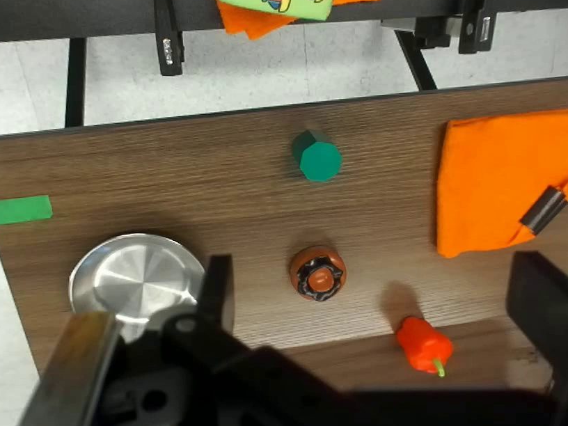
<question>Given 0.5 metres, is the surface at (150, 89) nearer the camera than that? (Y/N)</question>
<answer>N</answer>
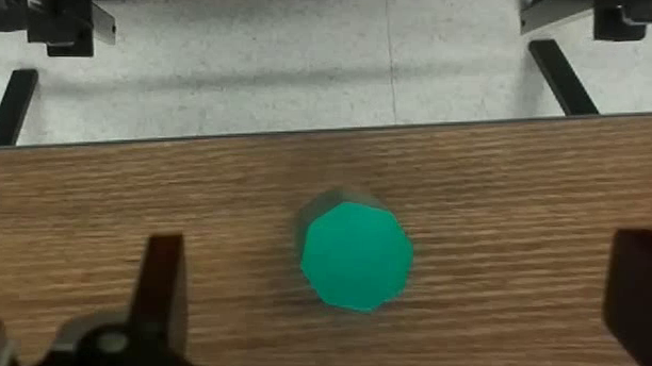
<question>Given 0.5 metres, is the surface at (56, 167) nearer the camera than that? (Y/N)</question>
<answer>Y</answer>
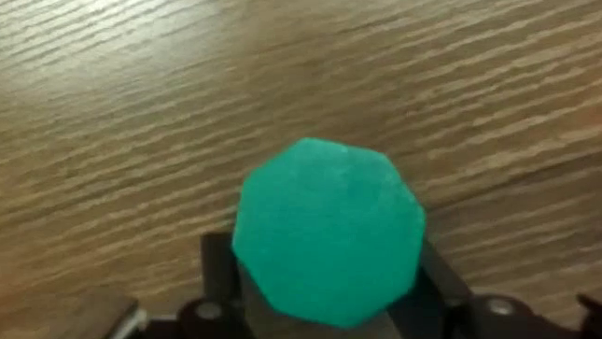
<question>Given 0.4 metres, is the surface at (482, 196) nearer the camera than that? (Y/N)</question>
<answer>Y</answer>
